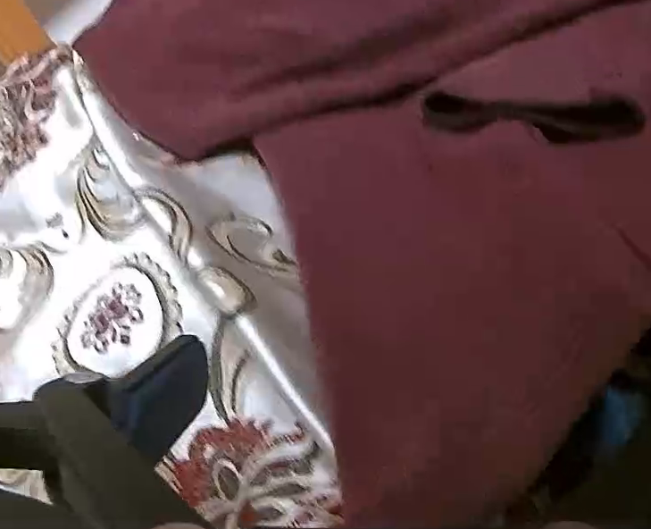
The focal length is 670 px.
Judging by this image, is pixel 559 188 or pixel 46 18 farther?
pixel 46 18

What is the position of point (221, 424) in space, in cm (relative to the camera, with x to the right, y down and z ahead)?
(-3.6, 5.6, 22.7)

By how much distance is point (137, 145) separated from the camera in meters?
0.345

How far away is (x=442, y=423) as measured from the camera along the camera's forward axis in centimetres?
18.2

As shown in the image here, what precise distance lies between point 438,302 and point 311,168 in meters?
0.102

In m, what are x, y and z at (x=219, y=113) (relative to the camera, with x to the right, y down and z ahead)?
(-0.054, -0.075, 0.330)

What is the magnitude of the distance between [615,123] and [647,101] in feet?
0.048

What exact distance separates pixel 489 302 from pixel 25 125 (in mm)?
386

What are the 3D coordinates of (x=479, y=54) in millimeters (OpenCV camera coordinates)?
(67, -90, 275)

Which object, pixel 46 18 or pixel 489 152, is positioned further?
pixel 46 18

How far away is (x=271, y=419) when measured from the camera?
0.220 m

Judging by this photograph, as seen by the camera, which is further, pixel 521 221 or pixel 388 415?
pixel 521 221

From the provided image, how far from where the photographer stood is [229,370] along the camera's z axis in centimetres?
23.8

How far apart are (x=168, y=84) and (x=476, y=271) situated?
21.8 centimetres

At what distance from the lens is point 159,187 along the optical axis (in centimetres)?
31.1

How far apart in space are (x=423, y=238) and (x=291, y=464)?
0.295ft

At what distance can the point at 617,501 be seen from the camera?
68mm

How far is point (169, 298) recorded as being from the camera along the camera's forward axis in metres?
0.272

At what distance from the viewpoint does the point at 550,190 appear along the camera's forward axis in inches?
8.48

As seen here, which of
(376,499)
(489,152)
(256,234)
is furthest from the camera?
(256,234)

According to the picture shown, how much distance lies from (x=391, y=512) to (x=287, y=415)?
58 mm

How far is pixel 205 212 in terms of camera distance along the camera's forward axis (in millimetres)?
292

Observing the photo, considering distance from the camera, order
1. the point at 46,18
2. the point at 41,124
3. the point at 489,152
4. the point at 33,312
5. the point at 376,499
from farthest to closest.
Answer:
the point at 46,18 > the point at 41,124 > the point at 33,312 > the point at 489,152 > the point at 376,499
